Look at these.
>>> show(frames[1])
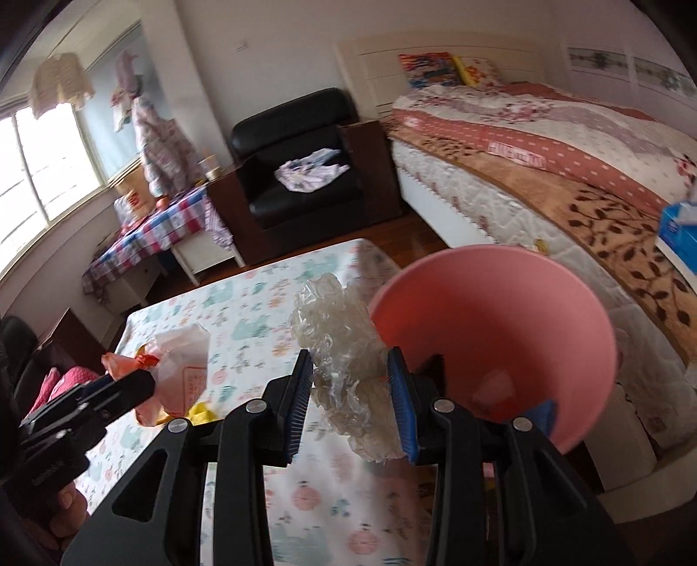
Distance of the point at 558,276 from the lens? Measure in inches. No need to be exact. 8
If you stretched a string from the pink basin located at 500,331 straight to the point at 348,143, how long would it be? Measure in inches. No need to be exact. 44
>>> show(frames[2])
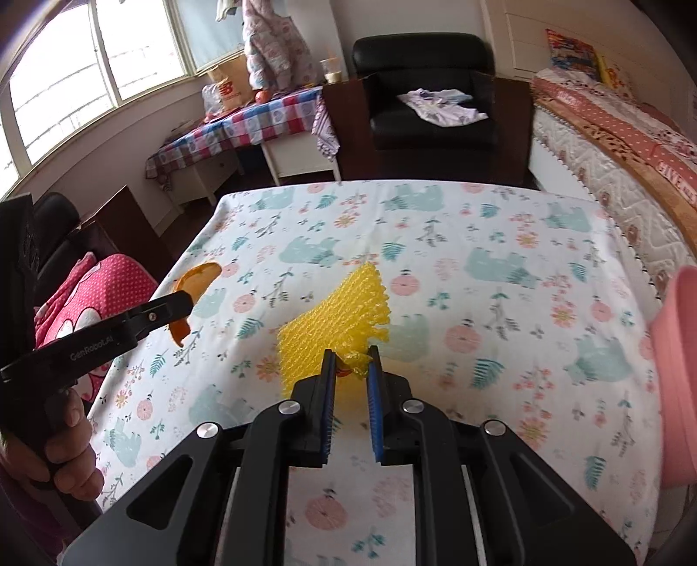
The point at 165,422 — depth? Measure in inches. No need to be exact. 6
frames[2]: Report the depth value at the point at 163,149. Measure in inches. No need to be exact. 48
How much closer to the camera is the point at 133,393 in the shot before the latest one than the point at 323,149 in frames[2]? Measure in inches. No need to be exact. 41
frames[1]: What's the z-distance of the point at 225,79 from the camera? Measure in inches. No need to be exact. 51
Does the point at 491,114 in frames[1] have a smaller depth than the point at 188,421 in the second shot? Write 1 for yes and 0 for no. 0
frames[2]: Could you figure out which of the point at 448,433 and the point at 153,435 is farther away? point at 153,435
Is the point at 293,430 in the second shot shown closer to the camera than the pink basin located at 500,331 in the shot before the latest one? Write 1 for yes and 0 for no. 1
